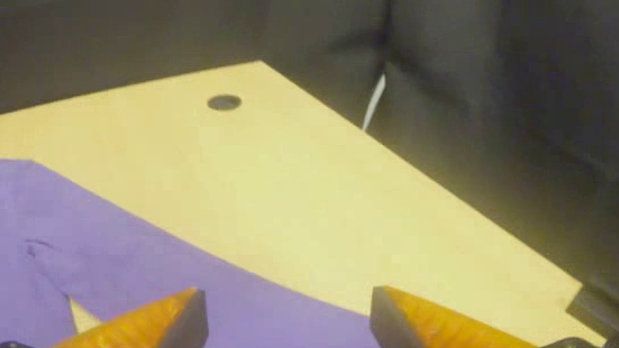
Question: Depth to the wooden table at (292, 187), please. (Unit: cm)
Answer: 40.2 cm

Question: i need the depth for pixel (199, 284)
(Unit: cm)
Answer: 28.8 cm

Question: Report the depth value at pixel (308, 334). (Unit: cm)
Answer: 26.2 cm

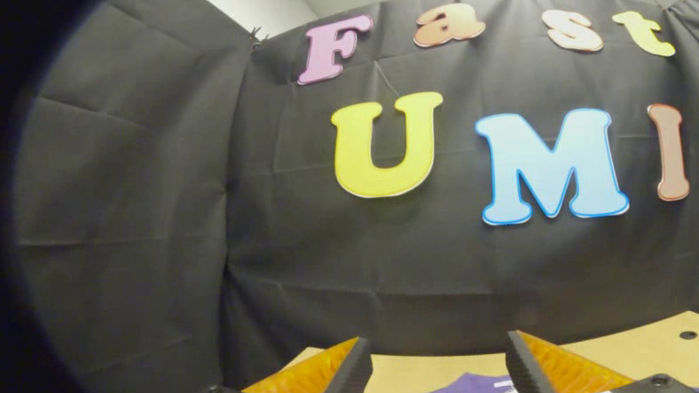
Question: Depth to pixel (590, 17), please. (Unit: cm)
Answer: 58.9 cm

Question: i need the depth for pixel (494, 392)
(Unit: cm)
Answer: 37.8 cm

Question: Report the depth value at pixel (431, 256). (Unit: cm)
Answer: 71.9 cm

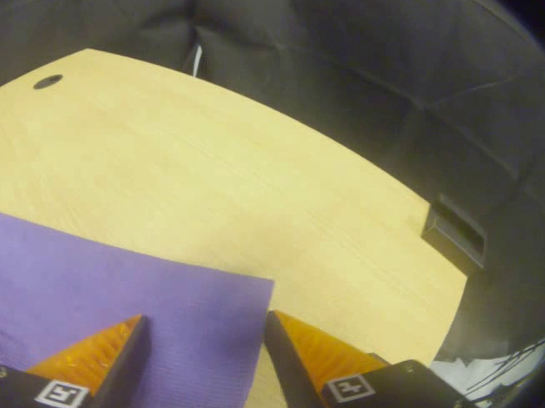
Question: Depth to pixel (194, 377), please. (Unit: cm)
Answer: 11.2 cm

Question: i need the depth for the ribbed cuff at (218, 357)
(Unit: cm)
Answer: 12.3 cm

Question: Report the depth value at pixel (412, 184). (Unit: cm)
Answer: 51.4 cm

